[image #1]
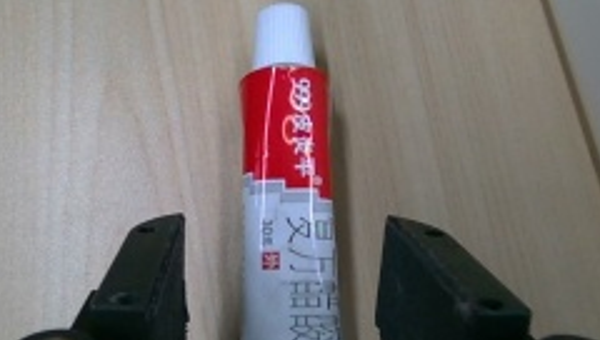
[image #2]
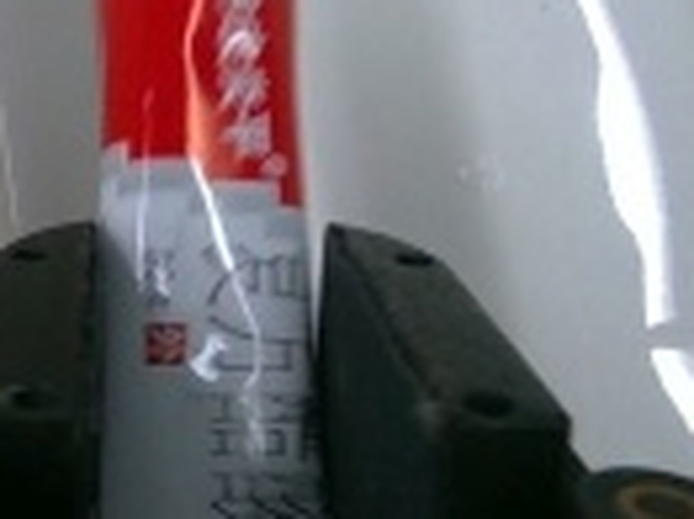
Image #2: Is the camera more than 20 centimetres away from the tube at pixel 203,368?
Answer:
no
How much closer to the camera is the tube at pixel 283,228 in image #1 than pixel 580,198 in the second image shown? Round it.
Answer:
8 centimetres
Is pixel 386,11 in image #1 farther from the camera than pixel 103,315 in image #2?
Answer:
yes
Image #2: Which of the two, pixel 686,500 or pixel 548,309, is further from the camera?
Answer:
pixel 548,309
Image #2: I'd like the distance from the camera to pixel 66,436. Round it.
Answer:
approx. 7 centimetres
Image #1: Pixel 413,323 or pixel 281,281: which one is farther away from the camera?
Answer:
pixel 281,281
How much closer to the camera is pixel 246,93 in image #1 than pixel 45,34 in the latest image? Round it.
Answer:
7 centimetres
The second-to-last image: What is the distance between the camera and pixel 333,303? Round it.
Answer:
approx. 11 centimetres
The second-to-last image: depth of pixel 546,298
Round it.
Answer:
approx. 13 centimetres
